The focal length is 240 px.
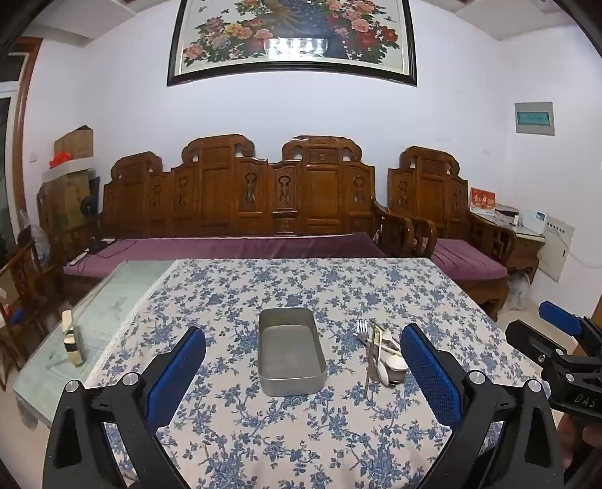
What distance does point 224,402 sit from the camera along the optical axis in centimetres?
34.7

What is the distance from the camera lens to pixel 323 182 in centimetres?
153.0

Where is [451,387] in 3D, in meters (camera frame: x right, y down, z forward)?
(0.052, 0.048, 0.060)

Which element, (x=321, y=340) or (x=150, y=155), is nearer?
(x=321, y=340)

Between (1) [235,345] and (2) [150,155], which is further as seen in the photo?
(2) [150,155]

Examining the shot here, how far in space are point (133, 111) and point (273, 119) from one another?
1.160 metres

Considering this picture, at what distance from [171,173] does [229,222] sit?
583 mm

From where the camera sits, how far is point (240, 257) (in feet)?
3.949

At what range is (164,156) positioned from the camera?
148.9cm

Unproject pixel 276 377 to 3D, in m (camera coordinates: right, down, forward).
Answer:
(-0.049, 0.255, 0.413)

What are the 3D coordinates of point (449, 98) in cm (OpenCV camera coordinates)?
(114.2, -115.6, 135.5)

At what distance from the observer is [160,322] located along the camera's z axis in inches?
21.36

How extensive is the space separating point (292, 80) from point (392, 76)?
0.708 m

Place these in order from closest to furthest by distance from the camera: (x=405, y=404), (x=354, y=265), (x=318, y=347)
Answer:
1. (x=405, y=404)
2. (x=318, y=347)
3. (x=354, y=265)

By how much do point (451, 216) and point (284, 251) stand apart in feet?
4.183

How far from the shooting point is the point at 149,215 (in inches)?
59.56

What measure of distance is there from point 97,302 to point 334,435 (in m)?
0.810

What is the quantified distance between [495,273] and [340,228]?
40.32 inches

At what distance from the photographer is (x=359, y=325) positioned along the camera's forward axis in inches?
22.35

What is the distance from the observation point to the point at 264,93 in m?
1.385

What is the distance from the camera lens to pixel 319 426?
12.21 inches

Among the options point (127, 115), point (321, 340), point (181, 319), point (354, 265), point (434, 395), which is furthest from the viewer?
point (127, 115)
